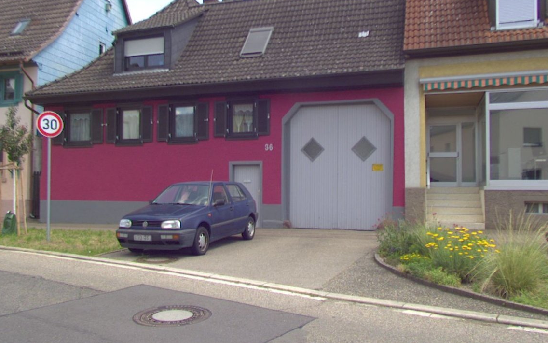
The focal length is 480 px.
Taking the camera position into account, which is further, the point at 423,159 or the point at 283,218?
the point at 283,218

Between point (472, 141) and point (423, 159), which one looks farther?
point (472, 141)

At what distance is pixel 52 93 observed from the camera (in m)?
16.5

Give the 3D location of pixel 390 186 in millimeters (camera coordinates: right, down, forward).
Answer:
(3308, 409, 13865)

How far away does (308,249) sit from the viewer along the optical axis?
10.1 m

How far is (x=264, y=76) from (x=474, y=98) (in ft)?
19.8

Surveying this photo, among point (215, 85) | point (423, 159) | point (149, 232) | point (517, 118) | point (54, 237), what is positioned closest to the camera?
point (149, 232)

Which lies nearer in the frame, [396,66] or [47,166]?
[396,66]

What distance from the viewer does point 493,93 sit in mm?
12994

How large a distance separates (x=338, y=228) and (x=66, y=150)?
10037 millimetres

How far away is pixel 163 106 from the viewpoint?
15.9 meters

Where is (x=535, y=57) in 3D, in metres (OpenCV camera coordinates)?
(6.72, -2.85, 12.60)

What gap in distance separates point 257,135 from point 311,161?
1838 millimetres

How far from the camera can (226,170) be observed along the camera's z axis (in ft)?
49.7

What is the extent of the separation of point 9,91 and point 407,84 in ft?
49.6

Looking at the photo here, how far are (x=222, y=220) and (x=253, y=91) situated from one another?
549 centimetres

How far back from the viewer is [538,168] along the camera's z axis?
13.2 m

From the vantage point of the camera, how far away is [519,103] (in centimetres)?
1269

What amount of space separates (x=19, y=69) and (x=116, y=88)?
4280 mm

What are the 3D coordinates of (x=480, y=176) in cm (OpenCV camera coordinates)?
(629, 16, 1485)

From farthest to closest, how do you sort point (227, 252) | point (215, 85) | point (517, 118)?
1. point (517, 118)
2. point (215, 85)
3. point (227, 252)

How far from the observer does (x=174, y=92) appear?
15146mm

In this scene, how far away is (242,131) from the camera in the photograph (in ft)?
54.2
